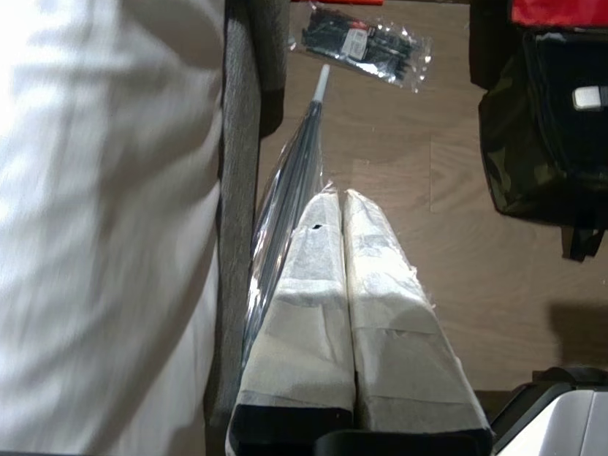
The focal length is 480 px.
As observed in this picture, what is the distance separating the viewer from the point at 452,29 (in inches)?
31.39

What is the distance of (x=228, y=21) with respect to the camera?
432mm

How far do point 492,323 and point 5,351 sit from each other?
0.662 meters

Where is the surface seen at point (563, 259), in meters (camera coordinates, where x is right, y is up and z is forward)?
(0.384, -0.048, 0.713)

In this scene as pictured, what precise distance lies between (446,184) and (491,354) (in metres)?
0.259

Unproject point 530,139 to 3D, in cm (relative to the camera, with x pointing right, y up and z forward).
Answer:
(29.3, 11.5, 62.3)

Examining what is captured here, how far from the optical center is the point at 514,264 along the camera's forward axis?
71.1cm

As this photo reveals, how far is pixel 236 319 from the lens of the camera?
479 millimetres

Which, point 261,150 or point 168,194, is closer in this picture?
point 168,194

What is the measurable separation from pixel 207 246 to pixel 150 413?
4.78 inches

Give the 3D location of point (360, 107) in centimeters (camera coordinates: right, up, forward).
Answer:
(8.9, 19.4, 76.6)

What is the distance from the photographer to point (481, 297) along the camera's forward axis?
0.699 meters

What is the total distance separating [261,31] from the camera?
505 millimetres

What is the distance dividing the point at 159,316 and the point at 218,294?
0.160m

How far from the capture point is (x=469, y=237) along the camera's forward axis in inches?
28.34

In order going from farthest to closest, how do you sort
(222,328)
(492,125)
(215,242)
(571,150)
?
(492,125), (571,150), (222,328), (215,242)

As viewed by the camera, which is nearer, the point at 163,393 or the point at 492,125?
the point at 163,393

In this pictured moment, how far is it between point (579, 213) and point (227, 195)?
0.529m

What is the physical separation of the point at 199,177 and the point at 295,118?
467 mm

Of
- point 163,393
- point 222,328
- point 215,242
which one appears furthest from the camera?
point 222,328

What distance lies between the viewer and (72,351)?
169 mm

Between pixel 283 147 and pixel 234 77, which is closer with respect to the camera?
pixel 234 77

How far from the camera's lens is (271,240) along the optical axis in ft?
2.174
